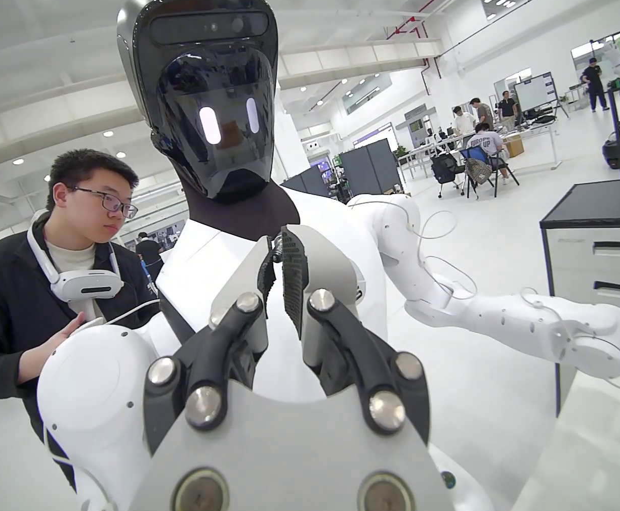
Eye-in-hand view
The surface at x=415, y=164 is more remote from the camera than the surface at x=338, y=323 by 217 inches.
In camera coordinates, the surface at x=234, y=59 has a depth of 9 inches.
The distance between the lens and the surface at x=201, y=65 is 8 inches.
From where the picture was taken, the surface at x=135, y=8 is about 7 inches away.
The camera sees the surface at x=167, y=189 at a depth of 224 inches.
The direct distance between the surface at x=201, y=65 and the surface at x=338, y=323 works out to 10 inches.
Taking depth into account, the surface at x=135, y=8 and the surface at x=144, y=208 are 265 inches apart.
